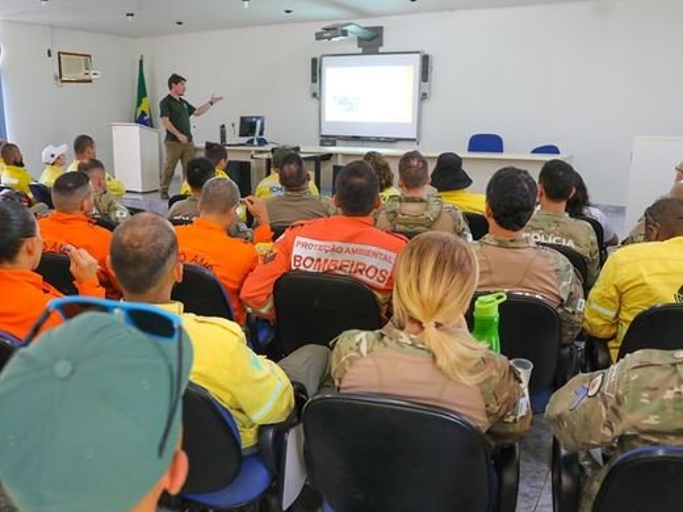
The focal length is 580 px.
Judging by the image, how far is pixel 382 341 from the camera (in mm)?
1409

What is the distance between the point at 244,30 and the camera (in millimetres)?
10374

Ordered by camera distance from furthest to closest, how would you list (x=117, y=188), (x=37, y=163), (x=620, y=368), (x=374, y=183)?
(x=37, y=163) > (x=117, y=188) > (x=374, y=183) > (x=620, y=368)

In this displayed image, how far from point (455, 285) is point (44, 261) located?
201 cm

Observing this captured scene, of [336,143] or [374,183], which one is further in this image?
[336,143]

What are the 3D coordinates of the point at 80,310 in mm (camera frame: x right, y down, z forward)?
(-365, 76, 803)

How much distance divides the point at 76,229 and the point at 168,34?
942cm

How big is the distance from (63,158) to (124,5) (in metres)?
3.35

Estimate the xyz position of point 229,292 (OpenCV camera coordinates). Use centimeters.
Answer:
(-49, 16, 253)

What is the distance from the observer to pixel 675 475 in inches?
42.4

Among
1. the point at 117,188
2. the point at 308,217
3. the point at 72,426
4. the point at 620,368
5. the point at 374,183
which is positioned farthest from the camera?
the point at 117,188

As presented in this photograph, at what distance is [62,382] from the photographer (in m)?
0.59

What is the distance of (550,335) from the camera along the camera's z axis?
2062mm

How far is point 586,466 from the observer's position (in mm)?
1433

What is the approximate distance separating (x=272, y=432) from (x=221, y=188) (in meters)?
1.38

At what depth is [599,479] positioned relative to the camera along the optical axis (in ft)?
4.29

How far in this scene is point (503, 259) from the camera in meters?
2.19

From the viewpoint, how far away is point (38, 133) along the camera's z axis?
10.1 metres

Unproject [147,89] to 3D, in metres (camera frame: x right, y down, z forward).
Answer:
(-3.95, -3.39, 11.63)

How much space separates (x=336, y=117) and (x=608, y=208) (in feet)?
14.5

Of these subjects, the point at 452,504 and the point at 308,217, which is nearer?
the point at 452,504

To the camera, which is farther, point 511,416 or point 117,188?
point 117,188

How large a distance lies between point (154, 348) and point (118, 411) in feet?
0.25
